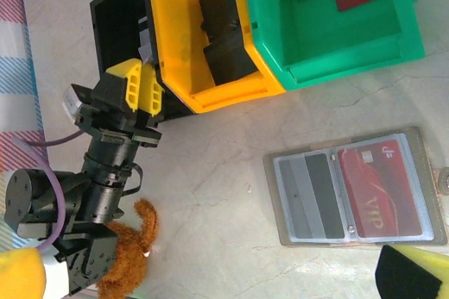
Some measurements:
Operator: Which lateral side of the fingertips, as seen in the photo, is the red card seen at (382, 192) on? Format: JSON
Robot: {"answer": "right"}
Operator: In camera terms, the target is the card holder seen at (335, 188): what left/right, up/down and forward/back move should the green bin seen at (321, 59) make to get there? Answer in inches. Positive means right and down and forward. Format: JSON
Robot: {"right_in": 1.0, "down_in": 4.7, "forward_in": 1.4}
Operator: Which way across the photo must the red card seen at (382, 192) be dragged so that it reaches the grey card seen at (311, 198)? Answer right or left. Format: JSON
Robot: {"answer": "left"}
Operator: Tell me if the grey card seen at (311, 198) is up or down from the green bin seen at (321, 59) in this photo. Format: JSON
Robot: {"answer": "down"}
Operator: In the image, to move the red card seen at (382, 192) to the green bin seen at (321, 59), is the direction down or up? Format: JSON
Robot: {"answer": "up"}
